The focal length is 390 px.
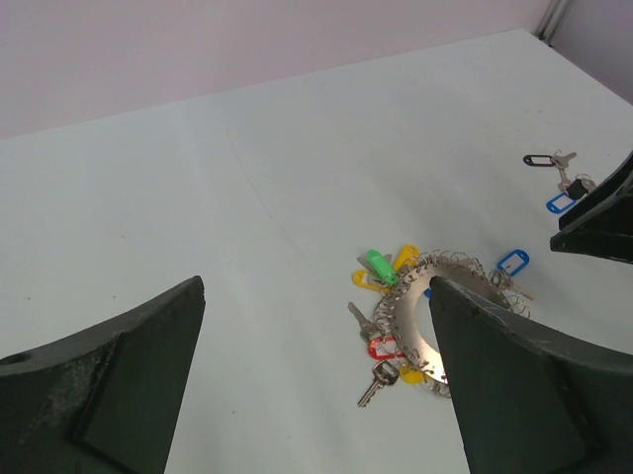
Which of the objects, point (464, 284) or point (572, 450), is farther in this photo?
point (464, 284)

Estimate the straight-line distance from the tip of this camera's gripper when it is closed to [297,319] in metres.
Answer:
0.28

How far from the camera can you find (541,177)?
55.7 centimetres

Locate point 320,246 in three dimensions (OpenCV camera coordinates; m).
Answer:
(0.001, 0.008, 0.472)

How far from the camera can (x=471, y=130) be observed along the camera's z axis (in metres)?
0.61

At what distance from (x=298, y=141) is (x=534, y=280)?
1.208 ft

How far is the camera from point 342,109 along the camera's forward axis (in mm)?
625

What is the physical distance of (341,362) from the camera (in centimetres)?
39.2

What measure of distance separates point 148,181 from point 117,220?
72mm

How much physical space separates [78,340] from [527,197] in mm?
569

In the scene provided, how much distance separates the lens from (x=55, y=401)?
0.07m

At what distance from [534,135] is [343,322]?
0.45m

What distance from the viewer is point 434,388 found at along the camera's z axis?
38.0cm

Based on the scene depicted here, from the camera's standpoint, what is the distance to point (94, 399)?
3.06 inches

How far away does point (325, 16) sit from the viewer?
0.61 metres

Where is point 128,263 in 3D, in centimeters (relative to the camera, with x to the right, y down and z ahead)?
(-22.2, 2.7, 44.4)

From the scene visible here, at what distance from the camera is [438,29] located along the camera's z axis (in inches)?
28.55

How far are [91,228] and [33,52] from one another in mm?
243

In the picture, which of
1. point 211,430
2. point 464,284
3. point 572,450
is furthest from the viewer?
point 464,284

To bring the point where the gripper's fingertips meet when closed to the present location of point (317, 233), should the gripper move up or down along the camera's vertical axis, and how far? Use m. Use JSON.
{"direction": "up", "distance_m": 0.026}

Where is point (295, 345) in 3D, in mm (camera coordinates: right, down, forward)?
(-26, 109, 399)

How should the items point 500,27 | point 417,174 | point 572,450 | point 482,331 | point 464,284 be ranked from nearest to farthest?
point 572,450, point 482,331, point 464,284, point 417,174, point 500,27

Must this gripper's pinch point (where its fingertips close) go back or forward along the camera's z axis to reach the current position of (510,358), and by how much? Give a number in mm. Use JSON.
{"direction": "back", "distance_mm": 61}

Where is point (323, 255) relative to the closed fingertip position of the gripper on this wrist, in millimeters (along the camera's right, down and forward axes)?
(7, 1, 315)

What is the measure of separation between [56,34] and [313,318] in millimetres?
480

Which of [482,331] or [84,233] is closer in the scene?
[482,331]

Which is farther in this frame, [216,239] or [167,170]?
[167,170]
